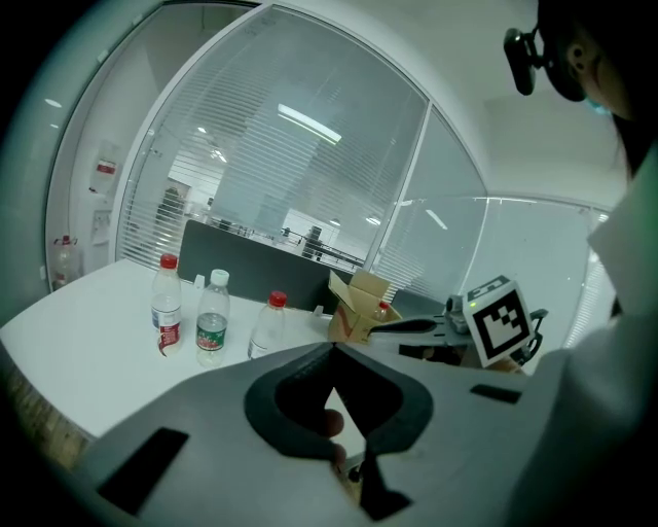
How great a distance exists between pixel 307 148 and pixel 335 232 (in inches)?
16.03

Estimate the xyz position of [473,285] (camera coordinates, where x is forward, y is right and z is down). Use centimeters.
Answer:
(124.8, 145.5, 22.4)

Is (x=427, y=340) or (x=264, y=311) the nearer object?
(x=427, y=340)

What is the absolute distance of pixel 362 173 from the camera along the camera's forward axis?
0.70 metres

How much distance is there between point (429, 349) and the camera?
0.14 meters

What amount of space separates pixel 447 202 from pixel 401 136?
61.0 cm

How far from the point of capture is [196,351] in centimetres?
24.6

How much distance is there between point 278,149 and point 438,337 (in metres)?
0.78

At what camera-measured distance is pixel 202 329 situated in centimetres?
23.1

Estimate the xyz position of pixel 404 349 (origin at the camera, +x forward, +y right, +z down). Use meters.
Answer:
(0.162, 0.088, 0.103)

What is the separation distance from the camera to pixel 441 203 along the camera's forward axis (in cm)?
94.7

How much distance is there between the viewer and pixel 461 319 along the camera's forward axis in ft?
0.45

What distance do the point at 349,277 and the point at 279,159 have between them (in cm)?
62.3

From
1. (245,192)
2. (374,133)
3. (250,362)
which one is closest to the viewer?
(250,362)

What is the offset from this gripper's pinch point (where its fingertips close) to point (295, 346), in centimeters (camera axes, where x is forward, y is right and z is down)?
(35.9, -12.5, 21.9)

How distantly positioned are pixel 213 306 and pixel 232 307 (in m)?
0.32

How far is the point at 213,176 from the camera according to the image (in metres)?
0.48

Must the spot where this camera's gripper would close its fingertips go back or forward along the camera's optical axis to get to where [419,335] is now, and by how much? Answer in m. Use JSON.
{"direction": "forward", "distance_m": 0.054}

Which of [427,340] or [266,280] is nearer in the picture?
[427,340]

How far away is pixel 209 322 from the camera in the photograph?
0.23 meters

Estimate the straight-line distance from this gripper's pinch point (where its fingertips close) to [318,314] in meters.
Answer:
0.66

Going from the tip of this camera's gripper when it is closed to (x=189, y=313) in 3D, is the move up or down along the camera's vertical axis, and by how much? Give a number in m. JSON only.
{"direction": "down", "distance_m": 0.099}

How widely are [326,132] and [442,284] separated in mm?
1419

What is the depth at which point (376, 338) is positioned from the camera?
188mm

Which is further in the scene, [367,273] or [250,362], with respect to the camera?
[367,273]

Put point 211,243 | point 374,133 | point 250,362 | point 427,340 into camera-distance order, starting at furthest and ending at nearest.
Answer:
point 374,133
point 211,243
point 427,340
point 250,362

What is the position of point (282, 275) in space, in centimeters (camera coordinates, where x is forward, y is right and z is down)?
(63.6, -20.7, 4.9)
